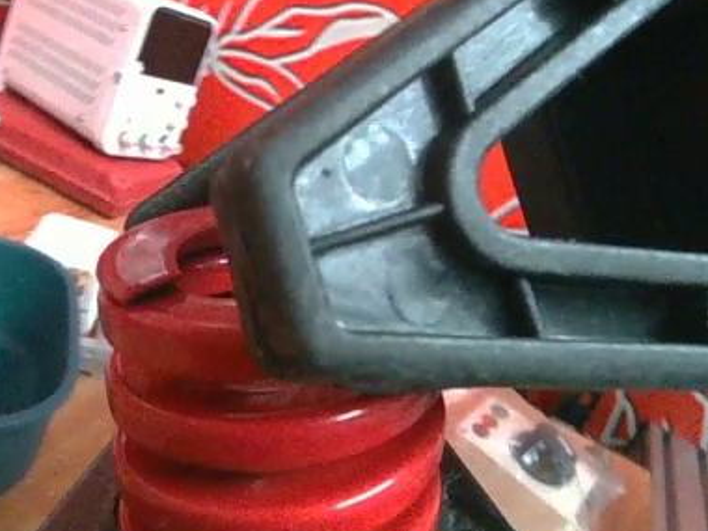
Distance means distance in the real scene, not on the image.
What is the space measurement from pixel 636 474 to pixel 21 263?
18.62 inches

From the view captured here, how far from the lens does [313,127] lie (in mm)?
43

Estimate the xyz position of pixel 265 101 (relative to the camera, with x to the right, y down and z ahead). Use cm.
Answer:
(-8.9, -16.5, 71.8)

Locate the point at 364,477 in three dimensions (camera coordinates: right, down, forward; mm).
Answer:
(1, 18, 62)

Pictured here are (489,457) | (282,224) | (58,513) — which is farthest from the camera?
(489,457)

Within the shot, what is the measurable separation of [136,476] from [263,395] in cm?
1.5

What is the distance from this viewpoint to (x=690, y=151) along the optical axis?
10.7 cm

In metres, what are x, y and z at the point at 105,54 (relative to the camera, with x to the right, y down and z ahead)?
(-0.219, -0.185, 0.611)

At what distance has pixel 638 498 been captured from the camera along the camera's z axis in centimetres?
55.9

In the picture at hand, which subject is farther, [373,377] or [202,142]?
[202,142]

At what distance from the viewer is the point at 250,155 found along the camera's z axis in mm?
43

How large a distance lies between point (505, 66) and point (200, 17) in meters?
0.638

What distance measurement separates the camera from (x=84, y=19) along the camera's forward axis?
622 mm

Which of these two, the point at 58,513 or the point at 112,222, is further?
the point at 112,222

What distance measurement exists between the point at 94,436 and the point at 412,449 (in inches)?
14.81

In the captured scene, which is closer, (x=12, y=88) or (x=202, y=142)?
(x=12, y=88)

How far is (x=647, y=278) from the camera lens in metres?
0.051

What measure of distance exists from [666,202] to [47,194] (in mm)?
608

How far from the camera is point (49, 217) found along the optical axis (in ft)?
1.554

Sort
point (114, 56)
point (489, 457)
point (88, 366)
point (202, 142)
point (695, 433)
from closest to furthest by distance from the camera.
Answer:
1. point (88, 366)
2. point (489, 457)
3. point (114, 56)
4. point (695, 433)
5. point (202, 142)

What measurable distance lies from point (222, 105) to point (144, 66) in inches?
5.27

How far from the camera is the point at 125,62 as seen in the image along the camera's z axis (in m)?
0.599

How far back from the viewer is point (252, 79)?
2.351 ft
